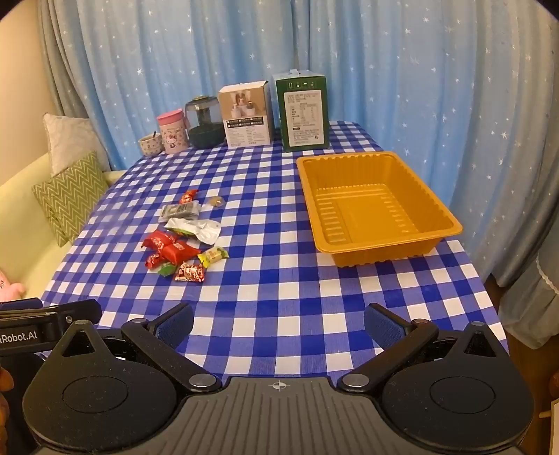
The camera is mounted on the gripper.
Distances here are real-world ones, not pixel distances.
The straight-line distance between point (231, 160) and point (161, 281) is 16.5 in.
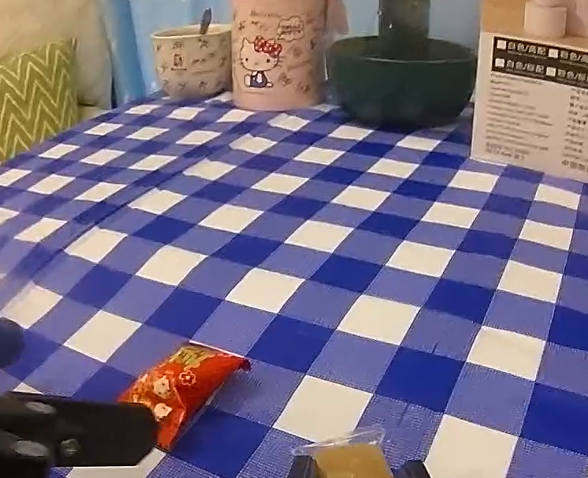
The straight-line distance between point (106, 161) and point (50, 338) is 8.5 in.
